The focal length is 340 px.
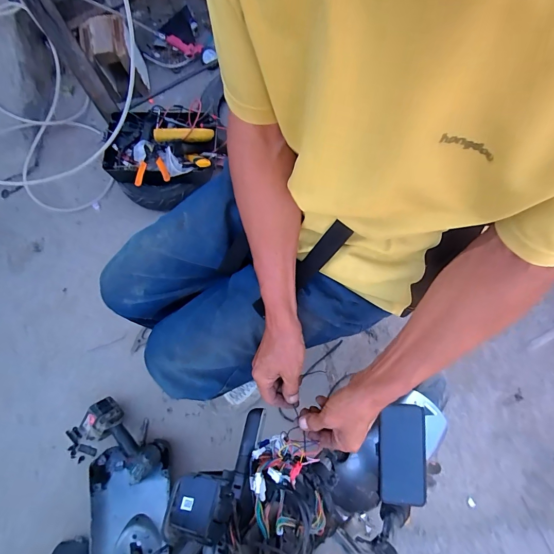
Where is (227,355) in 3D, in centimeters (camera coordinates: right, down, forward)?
(-7.8, 12.4, 53.6)

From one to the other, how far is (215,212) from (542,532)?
3.798 feet

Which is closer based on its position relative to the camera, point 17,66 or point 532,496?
point 532,496

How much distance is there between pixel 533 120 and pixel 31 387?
1.25m

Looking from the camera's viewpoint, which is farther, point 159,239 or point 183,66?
point 183,66

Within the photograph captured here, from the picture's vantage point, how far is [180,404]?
3.273ft

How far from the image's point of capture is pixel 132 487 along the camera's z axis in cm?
91.4

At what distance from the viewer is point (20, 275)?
42.25 inches

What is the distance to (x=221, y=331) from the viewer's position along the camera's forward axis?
21.07 inches

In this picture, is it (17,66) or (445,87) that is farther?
(17,66)

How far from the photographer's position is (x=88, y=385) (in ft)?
3.23

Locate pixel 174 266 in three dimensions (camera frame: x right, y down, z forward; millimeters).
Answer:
(-170, -17, 562)

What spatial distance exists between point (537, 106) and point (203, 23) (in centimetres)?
143.7

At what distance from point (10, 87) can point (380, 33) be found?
147.5 cm

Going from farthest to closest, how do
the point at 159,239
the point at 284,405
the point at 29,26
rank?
the point at 29,26 > the point at 159,239 > the point at 284,405

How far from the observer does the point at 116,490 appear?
0.90 meters

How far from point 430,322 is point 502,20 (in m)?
0.30

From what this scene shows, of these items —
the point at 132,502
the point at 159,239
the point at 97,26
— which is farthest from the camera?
the point at 97,26

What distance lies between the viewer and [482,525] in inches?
35.68

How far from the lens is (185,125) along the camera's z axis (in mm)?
1045

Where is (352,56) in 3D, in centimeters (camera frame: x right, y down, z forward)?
(4.9, -14.2, 22.0)

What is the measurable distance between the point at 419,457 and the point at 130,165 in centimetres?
108.7

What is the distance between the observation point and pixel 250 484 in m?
0.47
